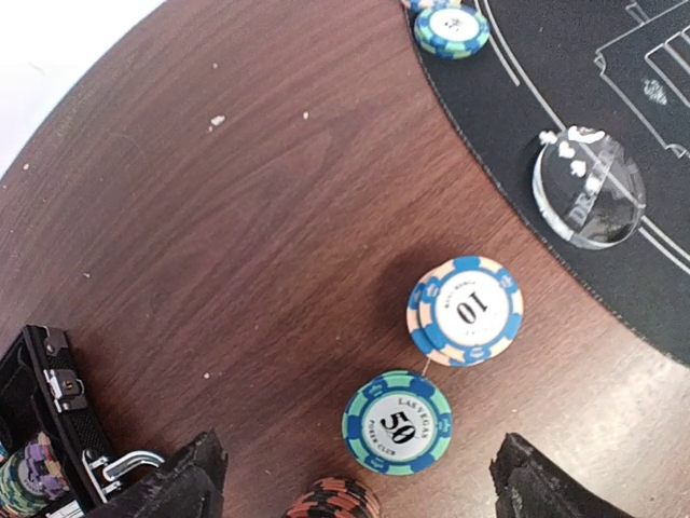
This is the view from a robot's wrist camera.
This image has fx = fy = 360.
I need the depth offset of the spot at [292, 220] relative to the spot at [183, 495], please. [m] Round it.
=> 0.10m
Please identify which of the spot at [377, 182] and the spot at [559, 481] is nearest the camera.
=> the spot at [559, 481]
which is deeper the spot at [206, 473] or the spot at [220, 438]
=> the spot at [220, 438]
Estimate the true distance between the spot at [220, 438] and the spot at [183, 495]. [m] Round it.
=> 0.09m
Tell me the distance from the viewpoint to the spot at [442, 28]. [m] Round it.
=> 0.17m
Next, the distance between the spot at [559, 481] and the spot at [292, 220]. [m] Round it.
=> 0.15m
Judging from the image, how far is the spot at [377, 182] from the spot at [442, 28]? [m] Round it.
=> 0.10m
